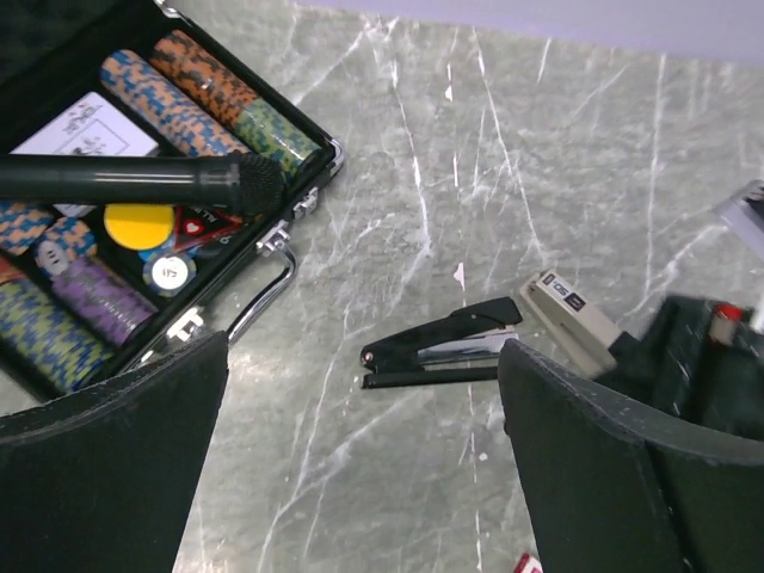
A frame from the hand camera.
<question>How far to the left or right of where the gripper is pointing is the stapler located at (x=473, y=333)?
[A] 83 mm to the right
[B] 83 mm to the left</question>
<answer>[A]</answer>
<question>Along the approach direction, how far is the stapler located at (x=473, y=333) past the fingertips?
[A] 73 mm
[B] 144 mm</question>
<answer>[B]</answer>
